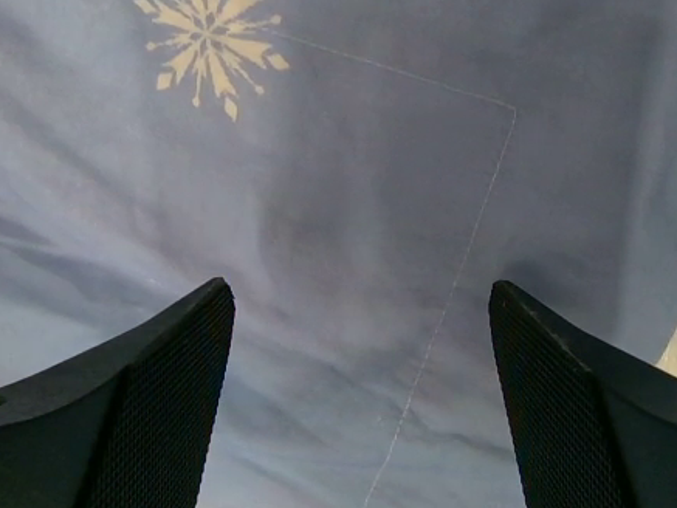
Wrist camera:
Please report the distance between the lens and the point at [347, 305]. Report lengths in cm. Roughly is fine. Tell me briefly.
Around 16cm.

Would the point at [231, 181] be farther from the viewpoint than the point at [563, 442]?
Yes.

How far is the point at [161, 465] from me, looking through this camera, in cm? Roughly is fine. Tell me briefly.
Roughly 10cm from the viewpoint.

